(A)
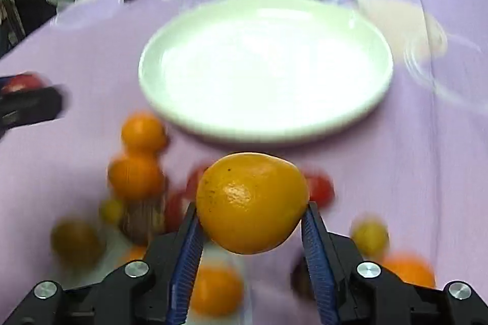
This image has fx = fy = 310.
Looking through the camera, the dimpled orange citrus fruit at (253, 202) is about 0.100 metres away.
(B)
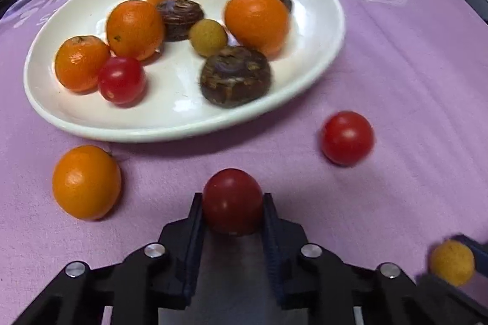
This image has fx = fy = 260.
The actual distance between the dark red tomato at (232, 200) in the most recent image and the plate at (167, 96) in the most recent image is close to 0.087 metres.
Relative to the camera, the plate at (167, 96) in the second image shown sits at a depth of 0.161 metres.
